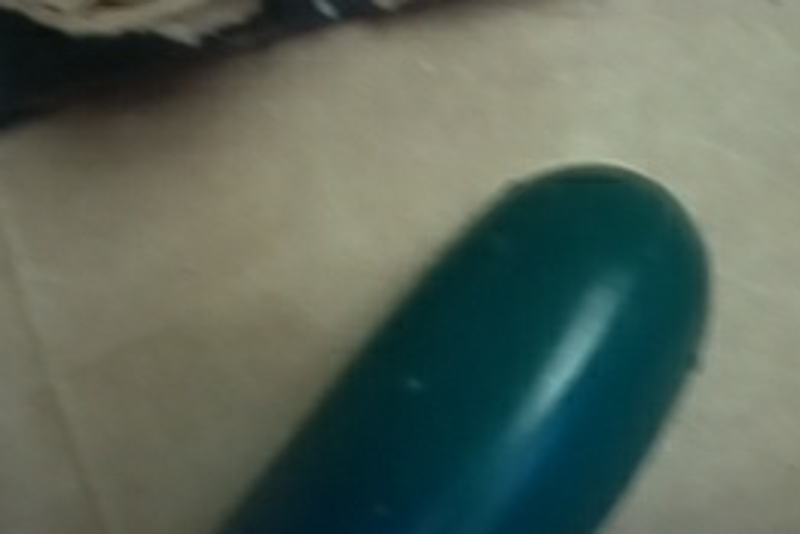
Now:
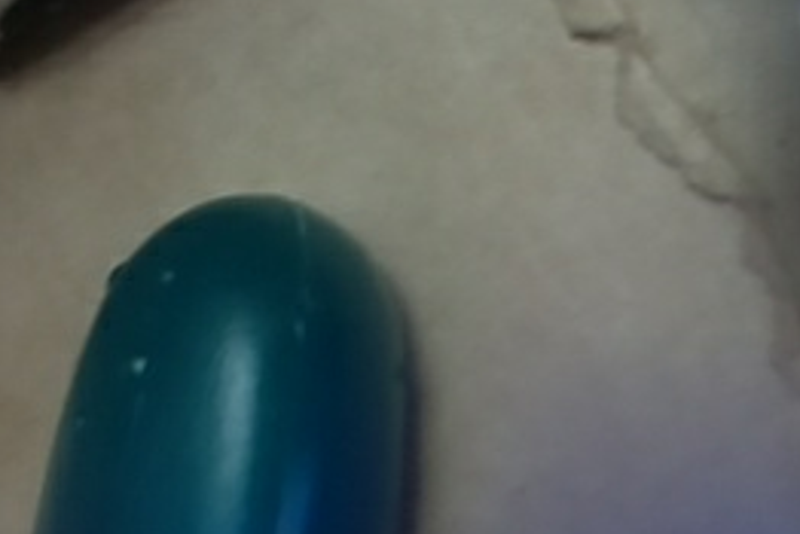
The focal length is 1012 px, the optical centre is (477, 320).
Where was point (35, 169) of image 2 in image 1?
[387, 116]
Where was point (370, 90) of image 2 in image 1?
[732, 127]
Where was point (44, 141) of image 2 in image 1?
[403, 93]
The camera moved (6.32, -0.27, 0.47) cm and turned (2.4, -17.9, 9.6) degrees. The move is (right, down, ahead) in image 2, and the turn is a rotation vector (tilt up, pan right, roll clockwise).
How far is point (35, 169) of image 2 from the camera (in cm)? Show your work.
In image 1: (387, 116)
Lens distortion: small
Without the rotation = (387, 116) rotated by (-2.4, 17.9, -9.6) degrees = (675, 148)
Parallax in x = 675 - 35 = 640 px
Pixels from centre = 675 - 477 = 198 px
Depth = (focal length * move right - pixels from centre * move ahead) / parallax = (1012 * 6.32 - 198 * 0.47) / 640 = (6395.84 - 93.06) / 640 = 6302.78 / 640 = 9.8 cm
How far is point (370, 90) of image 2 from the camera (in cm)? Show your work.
In image 1: (732, 127)
Lens distortion: small
Without the rotation = (732, 127) rotated by (-2.4, 17.9, -9.6) degrees = (1065, 74)
Parallax in x = 1065 - 370 = 695 px
Pixels from centre = 1065 - 477 = 588 px
Depth = (focal length * move right - pixels from centre * move ahead) / parallax = (1012 * 6.32 - 588 * 0.47) / 695 = (6395.84 - 276.36) / 695 = 6119.48 / 695 = 8.8 cm
